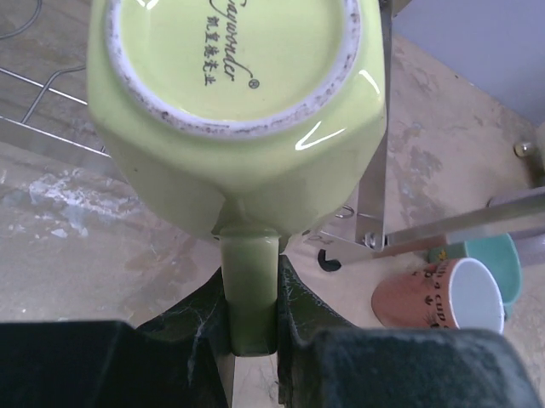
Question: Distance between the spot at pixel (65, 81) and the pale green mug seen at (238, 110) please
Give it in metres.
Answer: roughly 0.226m

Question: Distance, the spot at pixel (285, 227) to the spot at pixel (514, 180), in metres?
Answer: roughly 0.571m

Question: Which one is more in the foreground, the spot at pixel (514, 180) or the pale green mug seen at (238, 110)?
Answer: the pale green mug seen at (238, 110)

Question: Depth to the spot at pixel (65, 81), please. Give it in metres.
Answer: roughly 0.230m

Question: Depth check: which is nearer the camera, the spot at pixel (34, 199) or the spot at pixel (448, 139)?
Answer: the spot at pixel (34, 199)

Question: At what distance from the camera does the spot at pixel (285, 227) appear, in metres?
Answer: roughly 0.087m

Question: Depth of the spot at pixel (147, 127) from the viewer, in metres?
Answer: roughly 0.067m

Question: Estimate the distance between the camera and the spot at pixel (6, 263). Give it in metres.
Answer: roughly 0.189m

